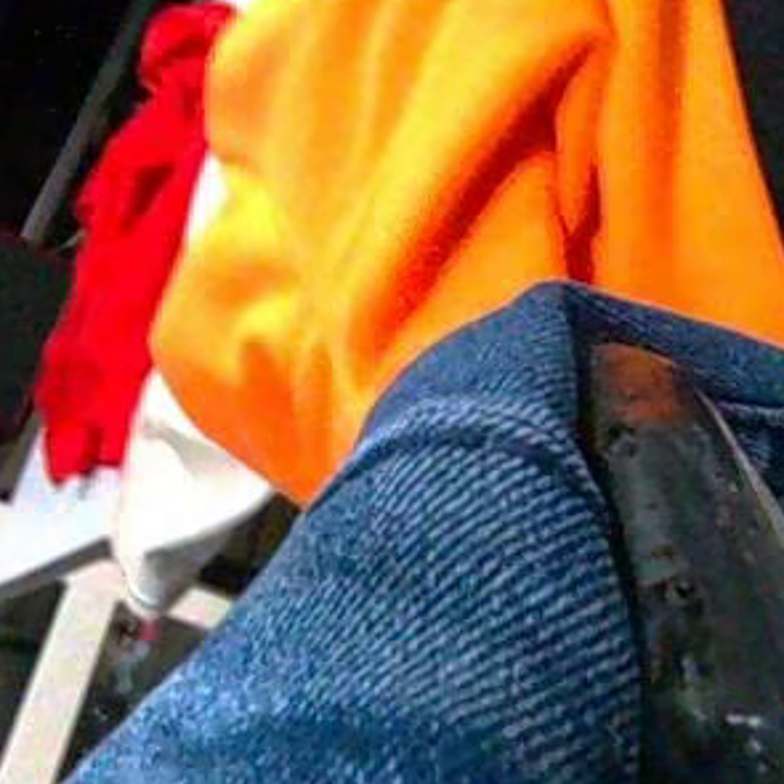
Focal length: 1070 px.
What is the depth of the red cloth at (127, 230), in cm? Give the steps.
Actual size ≈ 29.9 cm
Edge pixels: (66, 477), (184, 5)
Size in the image = √((184 − 66)² + (477 − 5)²) = 487 px
Distance = focal length × actual size / size in the image = 1070 × 29.9 / 487 = 65.7 cm
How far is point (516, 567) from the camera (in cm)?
6.5
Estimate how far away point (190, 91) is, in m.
0.643
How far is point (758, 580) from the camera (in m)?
0.064
